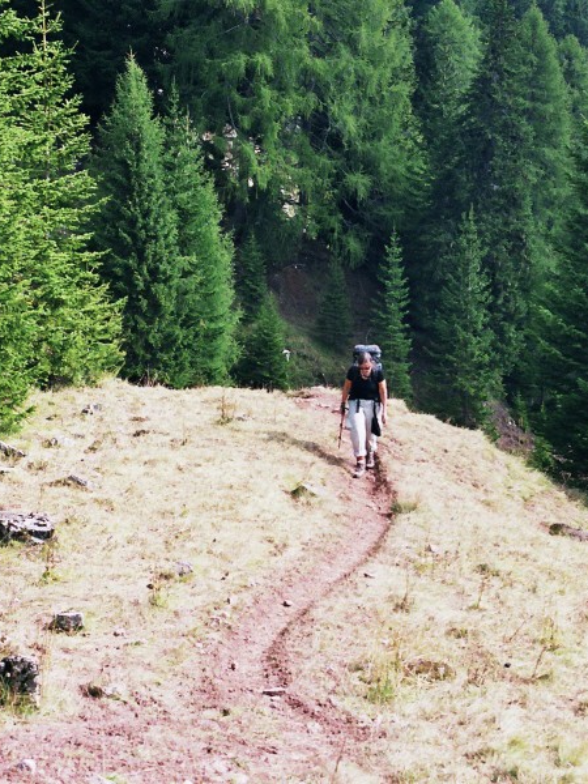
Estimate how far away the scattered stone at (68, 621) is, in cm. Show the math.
Edge pixels: (48, 623), (84, 625)
Real size: about 34.4 cm
Apparent size = sqrt((84 - 48)^2 + (625 - 623)^2) = 36 px
Focal length: about 860 px
Depth = focal length * real size / apparent size = 860 * 34.4 / 36 = 821.8 cm
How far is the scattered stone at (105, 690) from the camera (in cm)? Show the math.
Edge pixels: (83, 689), (126, 693)
Real size: about 36.2 cm
Apparent size = sqrt((126 - 83)^2 + (693 - 689)^2) = 43 px
Depth = focal length * real size / apparent size = 860 * 36.2 / 43 = 724.0 cm
